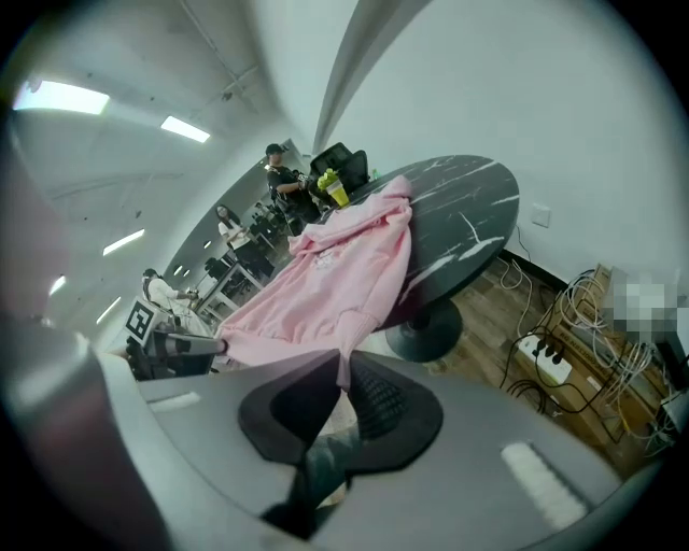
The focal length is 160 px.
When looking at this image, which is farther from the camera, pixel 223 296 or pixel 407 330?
pixel 223 296

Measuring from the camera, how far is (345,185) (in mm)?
1243

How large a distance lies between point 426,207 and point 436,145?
822 millimetres

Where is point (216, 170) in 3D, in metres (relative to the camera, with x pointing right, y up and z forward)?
(-3.144, 2.372, 2.866)

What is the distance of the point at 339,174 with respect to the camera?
1134 mm

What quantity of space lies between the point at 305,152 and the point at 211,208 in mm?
2834

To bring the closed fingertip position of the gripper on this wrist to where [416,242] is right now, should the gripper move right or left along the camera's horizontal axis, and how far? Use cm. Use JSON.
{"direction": "right", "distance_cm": 11.3}

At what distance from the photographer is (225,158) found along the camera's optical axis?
2805 mm

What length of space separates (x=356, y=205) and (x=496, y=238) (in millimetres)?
508

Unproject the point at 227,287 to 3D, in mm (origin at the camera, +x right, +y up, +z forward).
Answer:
(-3250, -481, 3749)

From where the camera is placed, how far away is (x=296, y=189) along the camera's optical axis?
1.862 metres

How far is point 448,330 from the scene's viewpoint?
72.4cm

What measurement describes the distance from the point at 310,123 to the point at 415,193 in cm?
249.8

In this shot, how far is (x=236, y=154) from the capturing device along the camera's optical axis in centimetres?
285.2

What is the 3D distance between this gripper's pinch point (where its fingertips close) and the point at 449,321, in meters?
0.864

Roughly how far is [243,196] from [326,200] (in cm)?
399.6

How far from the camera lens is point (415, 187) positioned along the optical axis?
40.7cm

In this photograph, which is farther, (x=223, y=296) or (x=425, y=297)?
(x=223, y=296)

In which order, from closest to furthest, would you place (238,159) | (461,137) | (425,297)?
(425,297) < (461,137) < (238,159)

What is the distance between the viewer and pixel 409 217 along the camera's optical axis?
11.37 inches

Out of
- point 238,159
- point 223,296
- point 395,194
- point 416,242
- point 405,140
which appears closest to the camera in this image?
point 416,242

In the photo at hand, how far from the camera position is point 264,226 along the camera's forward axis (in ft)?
15.682

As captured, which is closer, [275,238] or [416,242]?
[416,242]

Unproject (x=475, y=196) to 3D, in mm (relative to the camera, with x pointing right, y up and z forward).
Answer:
(230, 134, 236)

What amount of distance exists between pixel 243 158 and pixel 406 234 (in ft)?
14.862

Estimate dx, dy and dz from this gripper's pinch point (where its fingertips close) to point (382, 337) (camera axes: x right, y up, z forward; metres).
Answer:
(0.218, -0.369, 0.852)

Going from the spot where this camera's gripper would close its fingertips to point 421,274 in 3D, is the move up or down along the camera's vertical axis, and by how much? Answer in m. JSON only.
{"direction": "up", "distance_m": 0.047}
